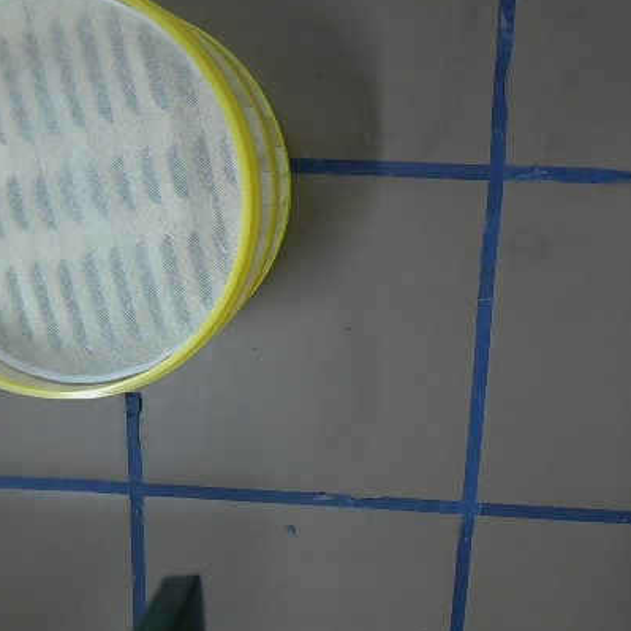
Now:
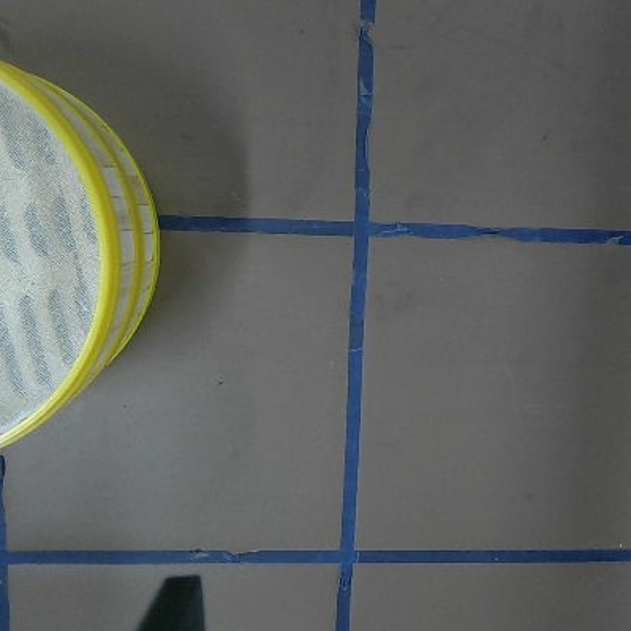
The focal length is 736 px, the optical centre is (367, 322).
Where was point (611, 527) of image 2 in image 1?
out of view
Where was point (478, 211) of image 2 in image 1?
[623, 153]
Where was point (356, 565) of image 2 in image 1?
[478, 517]
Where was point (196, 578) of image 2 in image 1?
[319, 519]
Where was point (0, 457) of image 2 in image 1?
[138, 394]
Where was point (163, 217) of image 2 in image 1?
[294, 160]
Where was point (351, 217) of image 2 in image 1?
[487, 160]
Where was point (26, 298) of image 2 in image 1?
[168, 239]
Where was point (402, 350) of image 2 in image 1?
[534, 300]
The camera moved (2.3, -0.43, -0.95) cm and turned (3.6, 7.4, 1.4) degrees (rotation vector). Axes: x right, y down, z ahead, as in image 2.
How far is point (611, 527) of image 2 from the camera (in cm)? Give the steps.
In image 1: out of view, so can't triangulate
Estimated depth ≈ 55.2 cm
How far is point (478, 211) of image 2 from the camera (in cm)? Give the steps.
In image 1: (623, 153)
Lens distortion: small
Corrected for the turn = (623, 153) rotated by (-3.6, -7.4, -1.4) degrees = (515, 201)
Parallax in x = 515 - 478 = 37 px
Pixels from centre = 515 - 367 = 148 px
Depth = (focal length · move right - pixels from centre · move ahead) / parallax = (736 · 2.3 - 148 · (-0.95)) / 37 = (1692.8 - (-140.6)) / 37 = 1833.4 / 37 = 49.6 cm
